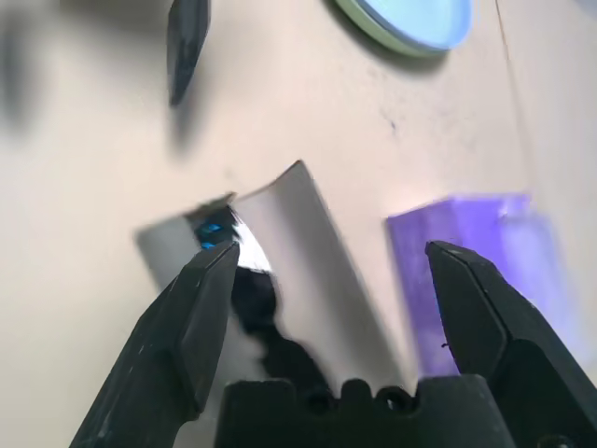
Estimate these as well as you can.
Estimate the camera's range to the surface at (405, 137). Answer in mm. Roughly is fine. Say it as you would aloud.
three hundred twenty-four millimetres
Distance of the surface at (394, 373) from the lens? Answer in mm. Roughly is fine. Say it as you would aloud.
two hundred seven millimetres
The surface at (321, 257) is how far from the surface at (394, 373)? Answer in mm. Roughly is fine. Say it as you would aloud.
seventy-seven millimetres
